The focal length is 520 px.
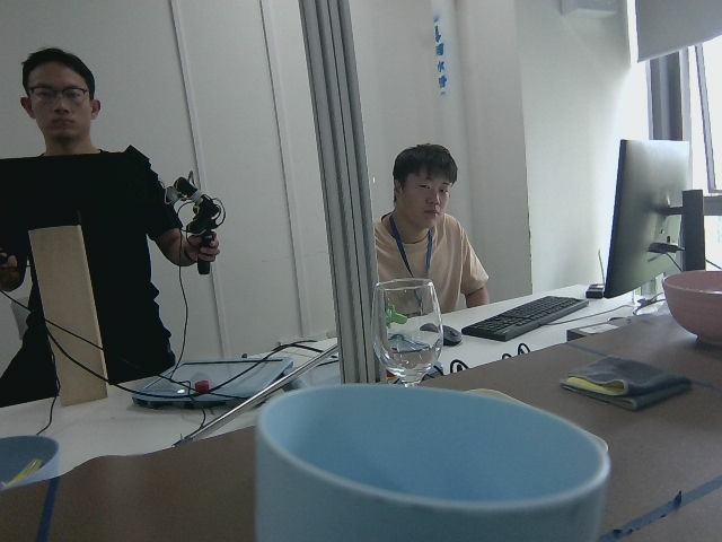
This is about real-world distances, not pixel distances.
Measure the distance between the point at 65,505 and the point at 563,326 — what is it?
1214mm

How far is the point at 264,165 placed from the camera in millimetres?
2572

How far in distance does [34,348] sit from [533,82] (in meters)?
2.214

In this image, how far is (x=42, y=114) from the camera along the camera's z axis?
4.661 feet

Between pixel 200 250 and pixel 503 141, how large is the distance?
5.484 feet

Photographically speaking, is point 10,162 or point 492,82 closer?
point 10,162

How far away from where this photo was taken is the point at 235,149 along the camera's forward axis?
2.509 m

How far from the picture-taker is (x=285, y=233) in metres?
2.647

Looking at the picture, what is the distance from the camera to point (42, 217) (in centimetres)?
108.0

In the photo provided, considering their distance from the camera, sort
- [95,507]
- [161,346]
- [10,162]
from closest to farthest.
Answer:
1. [95,507]
2. [10,162]
3. [161,346]

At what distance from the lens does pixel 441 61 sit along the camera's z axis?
2.724m

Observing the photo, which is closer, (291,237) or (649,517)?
(649,517)

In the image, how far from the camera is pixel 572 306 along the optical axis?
153.3 cm

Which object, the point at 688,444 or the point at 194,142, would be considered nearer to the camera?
the point at 688,444

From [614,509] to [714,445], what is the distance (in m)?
0.176

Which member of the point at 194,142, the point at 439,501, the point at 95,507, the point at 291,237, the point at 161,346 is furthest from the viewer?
the point at 291,237

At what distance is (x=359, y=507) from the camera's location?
11.7cm

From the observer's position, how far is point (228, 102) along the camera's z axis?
248.0cm

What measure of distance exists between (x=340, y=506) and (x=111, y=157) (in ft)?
3.840

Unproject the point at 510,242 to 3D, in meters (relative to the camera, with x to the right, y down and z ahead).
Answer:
(0.733, -0.157, 2.586)

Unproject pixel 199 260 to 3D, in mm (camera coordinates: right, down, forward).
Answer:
(-442, -38, 1427)

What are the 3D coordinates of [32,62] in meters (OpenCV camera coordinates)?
(-0.884, -0.567, 1.399)

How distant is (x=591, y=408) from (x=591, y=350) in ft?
0.779
